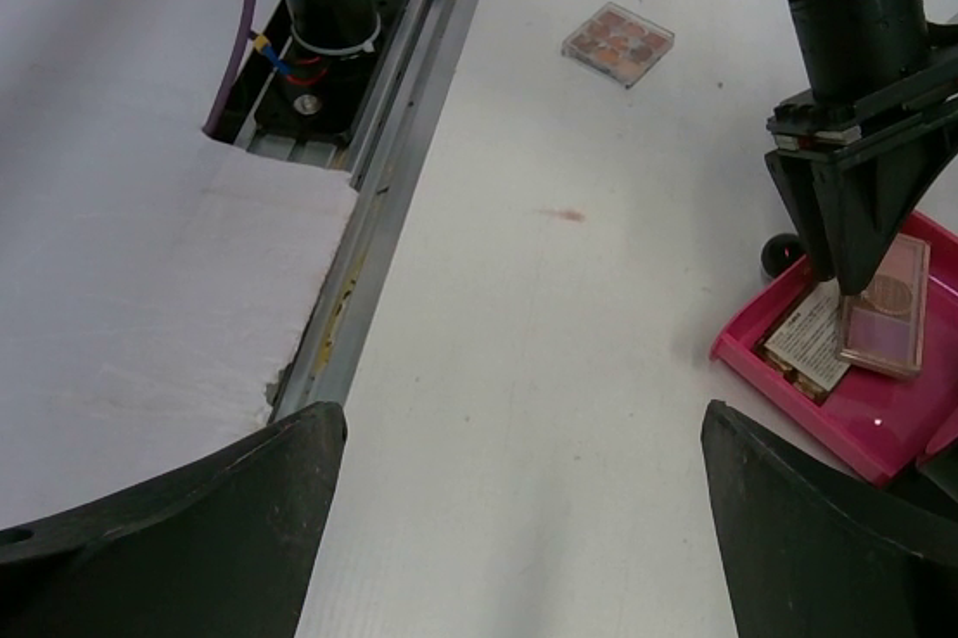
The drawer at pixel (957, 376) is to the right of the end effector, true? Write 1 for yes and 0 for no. 1
